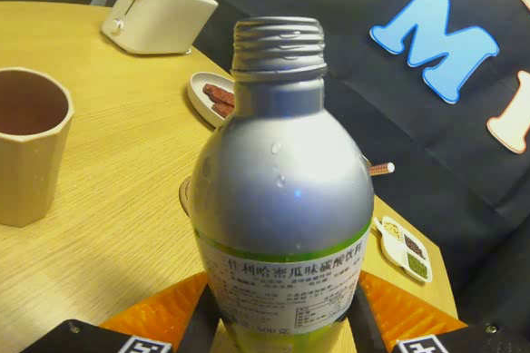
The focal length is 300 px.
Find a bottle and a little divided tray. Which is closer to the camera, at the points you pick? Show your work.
Bottle: at (279, 198), depth: about 7.8 cm
Little divided tray: at (405, 244), depth: about 50.6 cm
Compare the depths: 7.8 < 50.6
Closer to the camera: bottle
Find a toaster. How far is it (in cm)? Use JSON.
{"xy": [156, 14], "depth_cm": 49.8}
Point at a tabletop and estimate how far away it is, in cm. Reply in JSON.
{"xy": [61, 252], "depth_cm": 18.1}
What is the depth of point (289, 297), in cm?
9.0
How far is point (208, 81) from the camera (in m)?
0.63
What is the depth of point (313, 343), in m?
0.11
